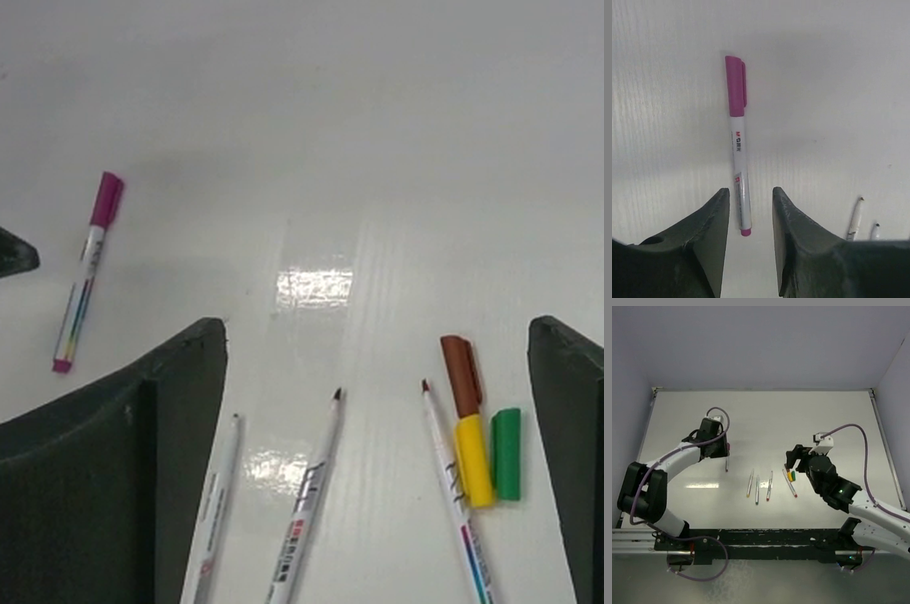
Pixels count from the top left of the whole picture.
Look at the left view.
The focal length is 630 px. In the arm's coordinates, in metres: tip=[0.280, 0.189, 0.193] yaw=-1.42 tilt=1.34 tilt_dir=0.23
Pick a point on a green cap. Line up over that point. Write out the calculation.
Green cap: pixel (505, 452)
Spot straight below the gripper: (499, 441)
Error right in the image ≈ 0.002 m
Error up in the image ≈ -0.005 m
Image right, in the arm's axes = (cos(yaw), sin(yaw)) = (cos(-1.42), sin(-1.42)) = (0.150, -0.989)
Image up, in the arm's axes = (-sin(yaw), cos(yaw)) = (0.989, 0.150)
Move = error right × image right + error up × image up = 0.002 × (0.150, -0.989) + (-0.005) × (0.989, 0.150) = (-0.005, -0.003) m
Goal = tip + move = (0.280, 0.189) + (-0.005, -0.003) = (0.275, 0.186) m
Distance to move = √((-0.005)² + (-0.003)²) = 0.006 m
Already lined up (within 0.02 m)? 0.006 < 0.02, so yes
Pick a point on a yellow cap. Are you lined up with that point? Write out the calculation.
Yellow cap: pixel (473, 460)
Spot straight below the gripper: (499, 441)
Error right in the image ≈ -0.012 m
Error up in the image ≈ -0.008 m
Image right, in the arm's axes = (cos(yaw), sin(yaw)) = (cos(-1.42), sin(-1.42)) = (0.150, -0.989)
Image up, in the arm's axes = (-sin(yaw), cos(yaw)) = (0.989, 0.150)
Move = error right × image right + error up × image up = -0.012 × (0.150, -0.989) + (-0.008) × (0.989, 0.150) = (-0.010, 0.011) m
Goal = tip + move = (0.280, 0.189) + (-0.010, 0.011) = (0.270, 0.200) m
Distance to move = √((-0.010)² + 0.011²) = 0.015 m
Lined up (within 0.02 m)? 0.015 < 0.02, so yes
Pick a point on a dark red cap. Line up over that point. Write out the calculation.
Dark red cap: pixel (460, 374)
Spot straight below the gripper: (499, 441)
Error right in the image ≈ -0.016 m
Error up in the image ≈ 0.033 m
Image right, in the arm's axes = (cos(yaw), sin(yaw)) = (cos(-1.42), sin(-1.42)) = (0.150, -0.989)
Image up, in the arm's axes = (-sin(yaw), cos(yaw)) = (0.989, 0.150)
Move = error right × image right + error up × image up = -0.016 × (0.150, -0.989) + 0.033 × (0.989, 0.150) = (0.030, 0.021) m
Goal = tip + move = (0.280, 0.189) + (0.030, 0.021) = (0.310, 0.210) m
Distance to move = √(0.030² + 0.021²) = 0.037 m
Already lined up (within 0.02 m)? 0.037 ≥ 0.02, so no
